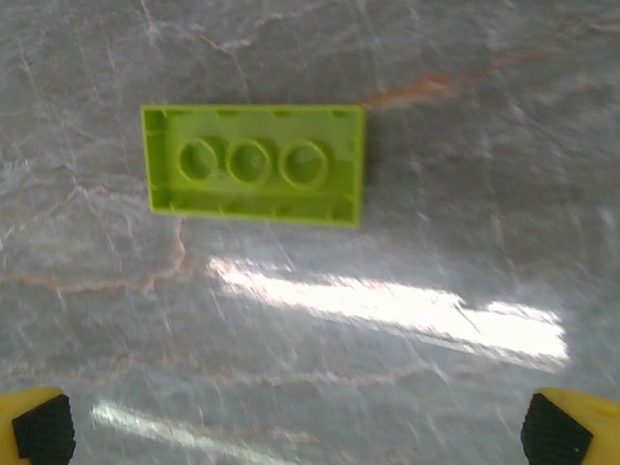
Find the depth of the surface at (116, 362). Report lengths in mm. Answer: Estimated at 179 mm.
Find the depth of the surface at (229, 24). Report lengths in mm. Answer: Estimated at 131 mm.
Find the depth of the surface at (490, 171). Report lengths in mm. Answer: Estimated at 125 mm.
Find the depth of the surface at (593, 219). Report lengths in mm. Answer: Estimated at 122 mm.
